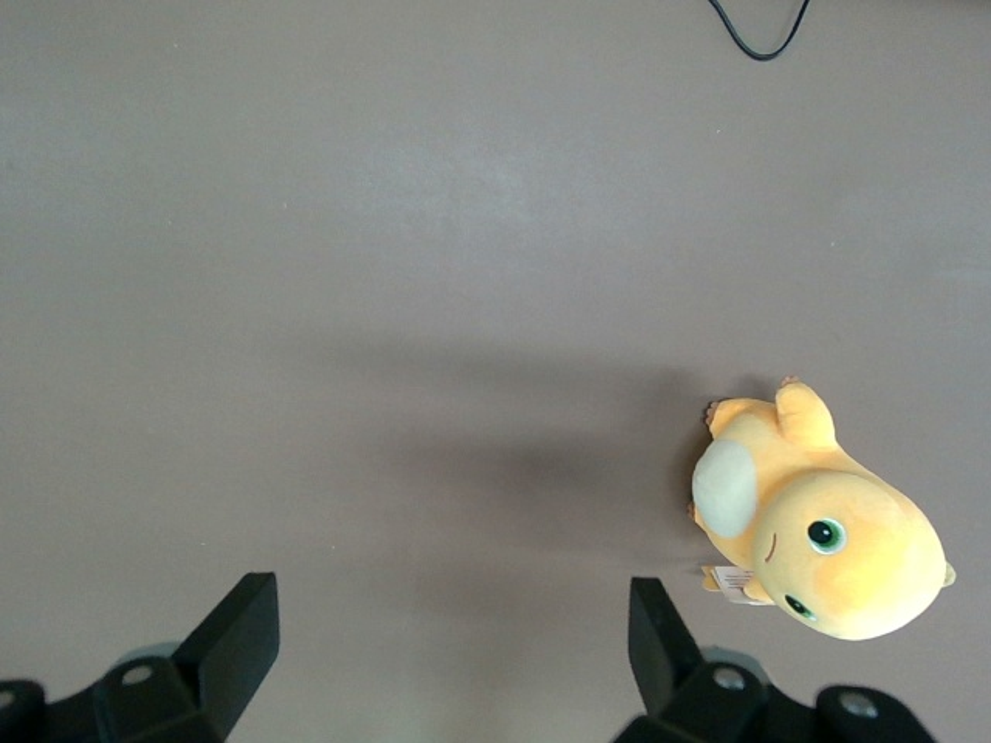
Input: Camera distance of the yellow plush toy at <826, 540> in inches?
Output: 17.2 inches
